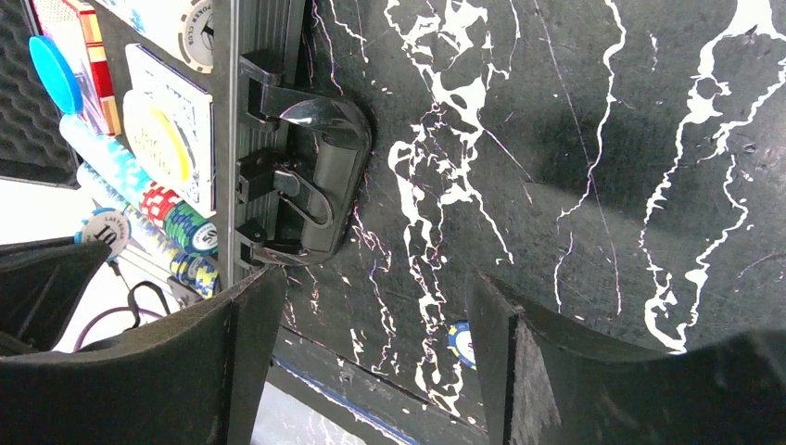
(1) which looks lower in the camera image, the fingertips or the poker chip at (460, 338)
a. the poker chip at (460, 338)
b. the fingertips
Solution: a
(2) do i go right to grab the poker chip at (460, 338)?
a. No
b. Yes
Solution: b
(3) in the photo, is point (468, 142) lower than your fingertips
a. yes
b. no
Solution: b
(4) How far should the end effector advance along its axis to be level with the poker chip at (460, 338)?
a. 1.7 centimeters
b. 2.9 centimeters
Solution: b
